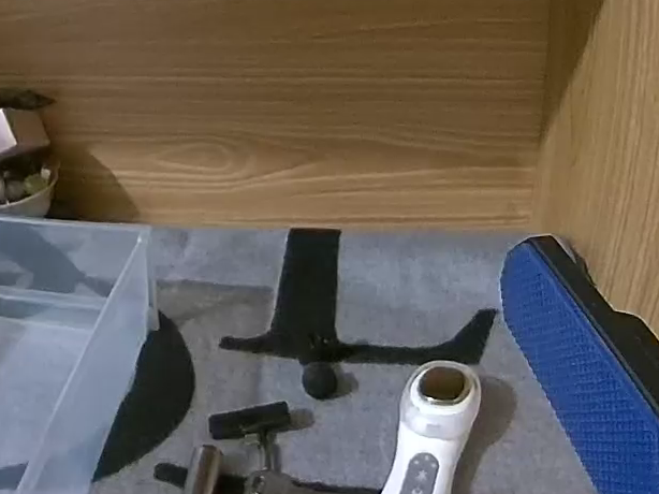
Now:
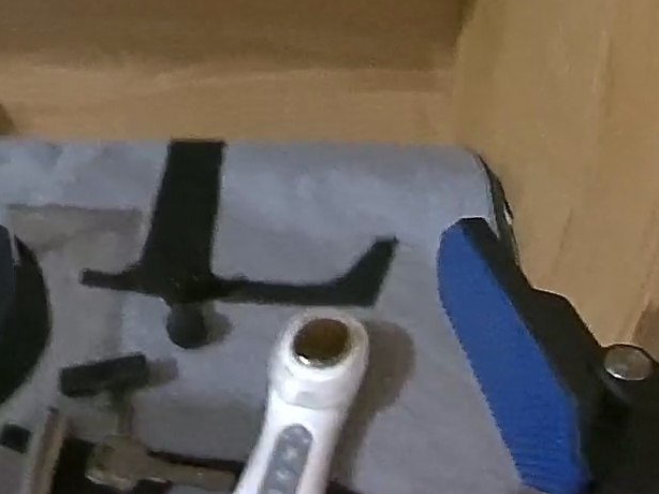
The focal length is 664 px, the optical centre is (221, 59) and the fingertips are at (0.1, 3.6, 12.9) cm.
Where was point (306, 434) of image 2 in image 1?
[434, 460]
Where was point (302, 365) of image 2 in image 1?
[427, 403]
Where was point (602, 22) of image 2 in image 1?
out of view
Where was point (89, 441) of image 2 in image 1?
[240, 476]
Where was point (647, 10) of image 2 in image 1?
out of view
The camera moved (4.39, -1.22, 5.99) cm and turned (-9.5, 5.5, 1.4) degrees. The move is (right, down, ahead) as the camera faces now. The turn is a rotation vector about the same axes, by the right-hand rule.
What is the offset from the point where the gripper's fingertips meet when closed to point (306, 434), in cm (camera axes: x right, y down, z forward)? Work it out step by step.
Same point in image 1: (434, 460)
Lens distortion: too large to triangulate
Depth by eye ~ 24.1 cm
Right of the camera ~ 3.5 cm
Down from the camera ~ 15.5 cm
From the fingertips = (right, down, depth) - fingertips = (3.5, 15.5, 24.1) - (0.1, 3.6, 12.9) = (3.4, 11.9, 11.2) cm
Is that point where the fingertips would close? no
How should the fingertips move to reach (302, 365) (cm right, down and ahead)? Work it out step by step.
Same point in image 1: (427, 403)
Lens distortion: too large to triangulate
Depth by eye ~ 26.0 cm
Right of the camera ~ 3.4 cm
Down from the camera ~ 13.0 cm
From the fingertips = (right, down, depth) - fingertips = (3.4, 13.0, 26.0) - (0.1, 3.6, 12.9) = (3.3, 9.4, 13.1) cm
Is that point where the fingertips would close? no
